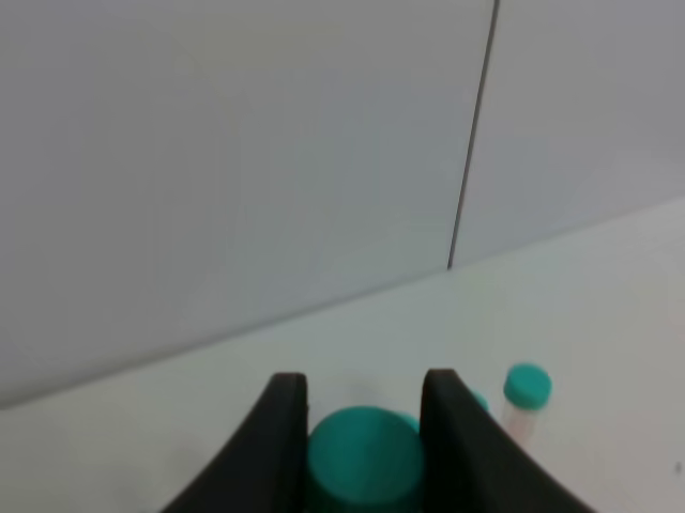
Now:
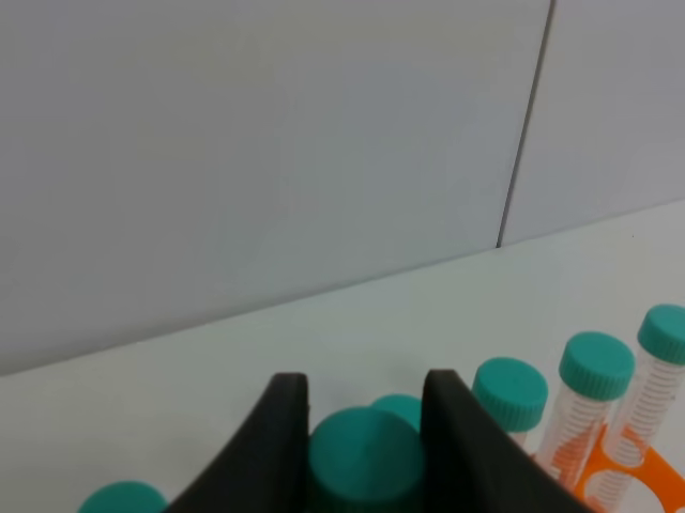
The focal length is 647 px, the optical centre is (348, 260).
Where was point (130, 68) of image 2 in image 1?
[134, 169]
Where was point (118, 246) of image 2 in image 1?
[129, 294]
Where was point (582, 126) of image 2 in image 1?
[518, 168]
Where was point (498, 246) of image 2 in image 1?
[448, 267]
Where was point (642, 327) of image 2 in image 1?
[506, 381]
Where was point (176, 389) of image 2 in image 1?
[177, 403]
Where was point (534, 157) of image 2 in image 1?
[476, 196]
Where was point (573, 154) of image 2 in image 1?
[511, 190]
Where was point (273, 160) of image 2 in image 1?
[250, 221]
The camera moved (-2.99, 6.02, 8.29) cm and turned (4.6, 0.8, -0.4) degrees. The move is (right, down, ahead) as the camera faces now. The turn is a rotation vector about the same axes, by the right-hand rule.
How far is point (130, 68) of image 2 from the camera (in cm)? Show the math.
Match in image 1: (134, 169)
Lens distortion: small
Corrected for the turn = (134, 169) rotated by (-4.6, -0.8, 0.4) degrees = (126, 220)
Parallax in y = 220 - 68 = 152 px
Pixels from centre = 220 - 260 = -40 px
Depth = (focal length * move down - pixels from centre * move ahead) / parallax = (647 * 6.02 - (-40) * 8.29) / 152 = (3894.94 - (-331.6)) / 152 = 4226.54 / 152 = 27.8 cm
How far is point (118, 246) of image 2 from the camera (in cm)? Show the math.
Match in image 1: (129, 294)
Lens distortion: small
Corrected for the turn = (129, 294) rotated by (-4.6, -0.8, 0.4) degrees = (117, 345)
Parallax in y = 345 - 246 = 99 px
Pixels from centre = 345 - 260 = 85 px
Depth = (focal length * move down - pixels from centre * move ahead) / parallax = (647 * 6.02 - 85 * 8.29) / 99 = (3894.94 - 704.65) / 99 = 3190.29 / 99 = 32.2 cm
